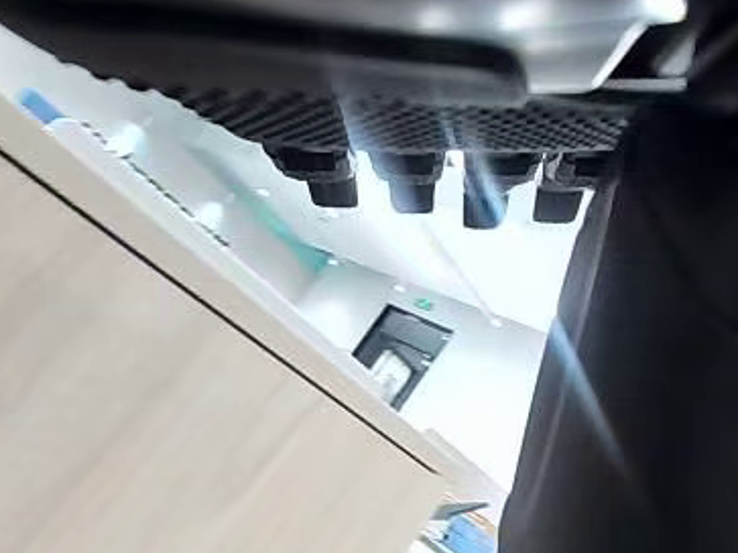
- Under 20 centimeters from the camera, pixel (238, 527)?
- no
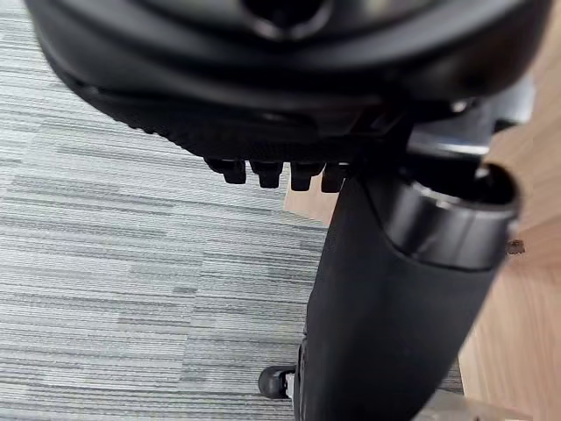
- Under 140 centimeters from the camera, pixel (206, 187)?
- yes
